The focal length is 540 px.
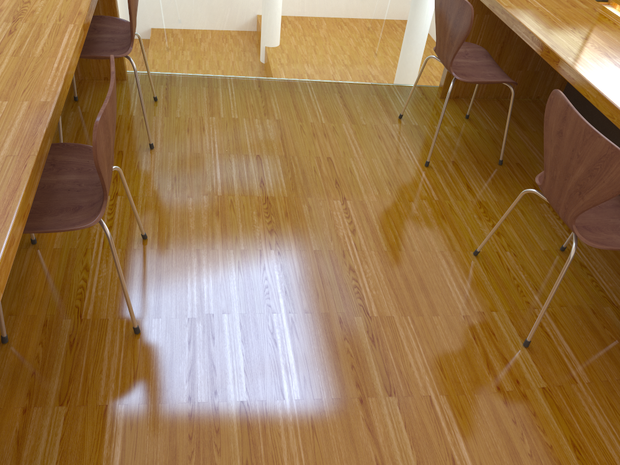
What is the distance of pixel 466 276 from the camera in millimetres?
1907

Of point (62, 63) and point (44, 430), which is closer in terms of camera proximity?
point (44, 430)

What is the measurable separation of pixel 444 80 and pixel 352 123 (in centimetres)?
61

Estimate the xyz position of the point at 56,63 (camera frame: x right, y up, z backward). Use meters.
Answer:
(-0.71, 0.48, -1.51)

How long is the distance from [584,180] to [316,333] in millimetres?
869

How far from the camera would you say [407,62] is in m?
2.87

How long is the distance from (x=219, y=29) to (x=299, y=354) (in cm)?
179

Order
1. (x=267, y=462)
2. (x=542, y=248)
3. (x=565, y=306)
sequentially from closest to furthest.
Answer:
(x=267, y=462) < (x=565, y=306) < (x=542, y=248)

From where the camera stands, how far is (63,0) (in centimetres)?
185

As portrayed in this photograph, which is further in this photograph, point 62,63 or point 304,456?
point 62,63

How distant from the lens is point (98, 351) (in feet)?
5.04

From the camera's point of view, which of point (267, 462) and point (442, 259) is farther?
point (442, 259)

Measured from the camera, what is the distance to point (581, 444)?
57.7 inches

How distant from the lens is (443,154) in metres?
2.49

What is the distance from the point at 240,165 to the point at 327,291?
2.50 feet

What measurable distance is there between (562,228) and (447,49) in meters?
0.87

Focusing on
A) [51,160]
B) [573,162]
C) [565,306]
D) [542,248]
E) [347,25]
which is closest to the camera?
[573,162]

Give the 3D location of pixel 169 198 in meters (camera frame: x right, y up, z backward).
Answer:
(-0.54, 0.13, -2.07)

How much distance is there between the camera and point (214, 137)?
240cm

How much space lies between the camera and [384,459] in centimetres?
138

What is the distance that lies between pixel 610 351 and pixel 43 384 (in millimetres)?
1700

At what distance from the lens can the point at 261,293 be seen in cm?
175

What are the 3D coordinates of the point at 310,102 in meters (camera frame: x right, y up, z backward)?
(0.00, 0.66, -2.72)
